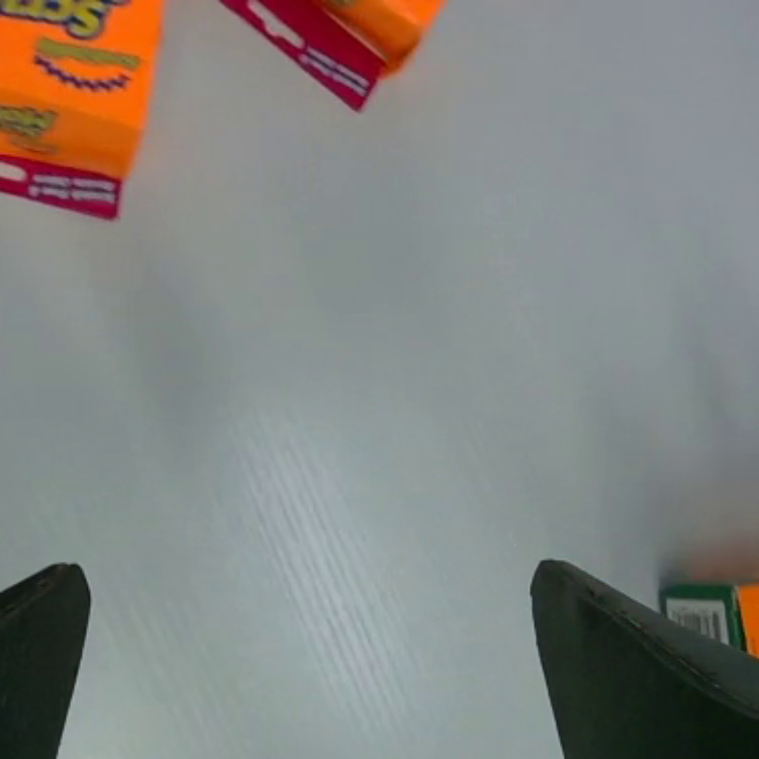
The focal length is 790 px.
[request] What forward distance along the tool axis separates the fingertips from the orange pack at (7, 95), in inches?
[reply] 7.2in along the approach axis.
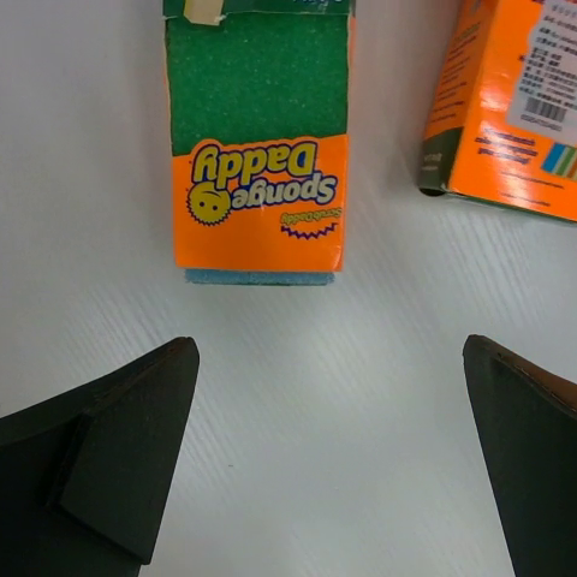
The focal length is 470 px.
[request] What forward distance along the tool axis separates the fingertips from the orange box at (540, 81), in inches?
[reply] 4.1in along the approach axis.
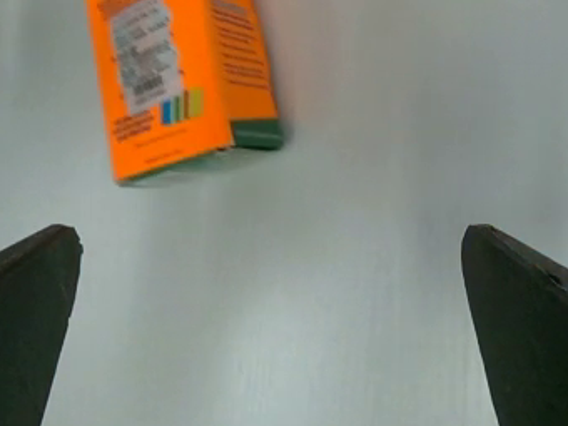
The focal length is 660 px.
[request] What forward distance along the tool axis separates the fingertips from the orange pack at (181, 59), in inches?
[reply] 5.5in along the approach axis.
